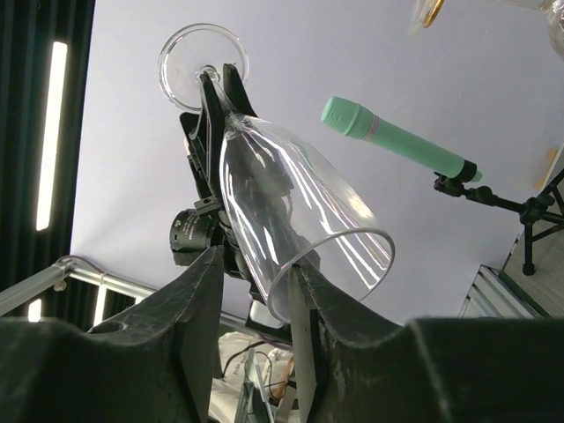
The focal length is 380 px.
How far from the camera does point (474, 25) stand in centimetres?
70.5

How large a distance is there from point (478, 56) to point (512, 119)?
0.441 feet

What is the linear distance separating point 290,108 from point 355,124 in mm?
313

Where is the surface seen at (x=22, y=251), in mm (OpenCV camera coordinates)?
(-1642, 254, 2306)

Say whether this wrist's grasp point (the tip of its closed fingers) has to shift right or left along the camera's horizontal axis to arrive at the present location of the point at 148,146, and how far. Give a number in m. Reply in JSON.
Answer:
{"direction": "left", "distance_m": 0.289}

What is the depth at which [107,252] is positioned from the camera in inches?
36.20

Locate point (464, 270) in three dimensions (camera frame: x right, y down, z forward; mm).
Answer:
(386, 126, 823)

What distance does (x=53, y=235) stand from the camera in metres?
2.541

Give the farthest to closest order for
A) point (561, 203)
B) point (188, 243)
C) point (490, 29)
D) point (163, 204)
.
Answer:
point (163, 204), point (490, 29), point (561, 203), point (188, 243)

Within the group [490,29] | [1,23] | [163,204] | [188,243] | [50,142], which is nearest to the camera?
[188,243]

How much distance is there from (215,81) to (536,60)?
71.5cm

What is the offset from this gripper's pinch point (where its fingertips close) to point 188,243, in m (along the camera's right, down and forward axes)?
(-0.084, 0.015, 0.229)

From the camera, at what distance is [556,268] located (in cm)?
59.1

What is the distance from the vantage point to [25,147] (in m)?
2.093

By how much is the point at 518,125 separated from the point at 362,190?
1.021ft

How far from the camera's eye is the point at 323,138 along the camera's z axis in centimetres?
78.9

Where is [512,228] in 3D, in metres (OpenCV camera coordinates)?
(0.464, 0.035, 0.789)

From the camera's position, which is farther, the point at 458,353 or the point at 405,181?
the point at 405,181

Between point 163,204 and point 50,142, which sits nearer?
point 163,204

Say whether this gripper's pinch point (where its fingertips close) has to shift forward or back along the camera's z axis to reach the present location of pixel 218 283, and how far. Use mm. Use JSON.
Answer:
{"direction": "back", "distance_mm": 28}

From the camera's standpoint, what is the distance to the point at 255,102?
2.582 ft

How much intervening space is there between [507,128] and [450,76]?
147 mm

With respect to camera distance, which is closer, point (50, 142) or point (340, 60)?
point (340, 60)

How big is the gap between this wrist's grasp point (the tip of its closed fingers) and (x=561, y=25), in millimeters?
250

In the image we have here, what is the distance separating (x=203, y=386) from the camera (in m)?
0.092

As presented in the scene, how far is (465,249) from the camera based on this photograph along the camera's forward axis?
2.661 feet

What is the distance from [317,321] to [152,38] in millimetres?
844
